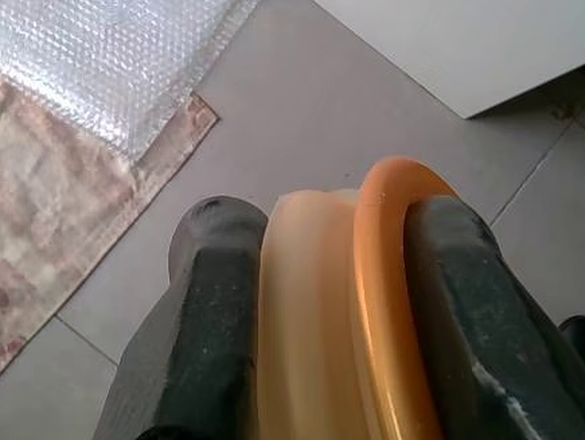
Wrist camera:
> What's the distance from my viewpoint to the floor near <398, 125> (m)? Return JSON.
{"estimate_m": 0.646}
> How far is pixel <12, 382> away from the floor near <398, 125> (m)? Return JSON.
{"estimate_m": 0.552}
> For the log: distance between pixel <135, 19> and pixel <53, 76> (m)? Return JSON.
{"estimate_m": 0.116}
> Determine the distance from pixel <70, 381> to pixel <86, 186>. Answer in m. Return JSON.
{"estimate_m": 0.233}
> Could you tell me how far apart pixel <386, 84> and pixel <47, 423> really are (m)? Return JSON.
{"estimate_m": 0.571}
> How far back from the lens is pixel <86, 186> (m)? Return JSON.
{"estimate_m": 0.640}
